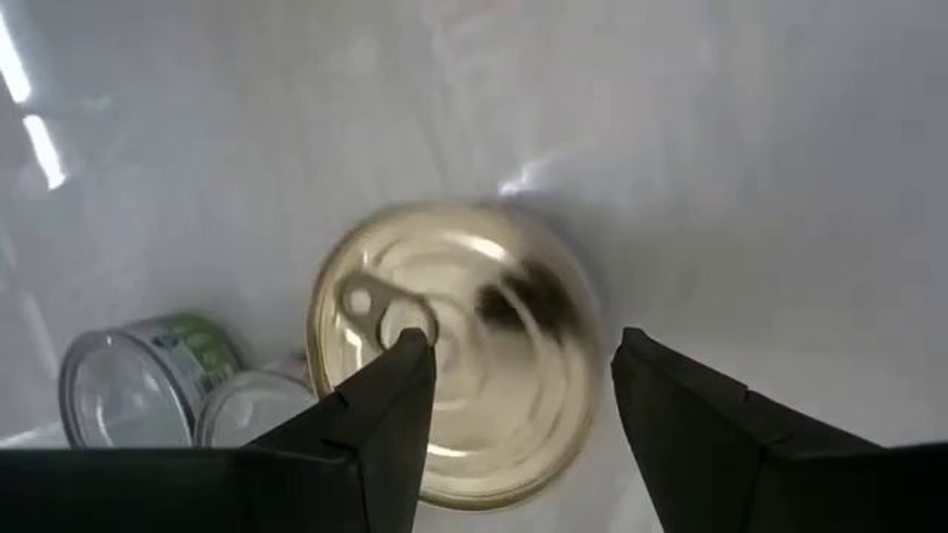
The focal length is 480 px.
gripper move toward the tin can at x=142, y=370: Left by 152 mm, then down by 52 mm, then forward by 77 mm
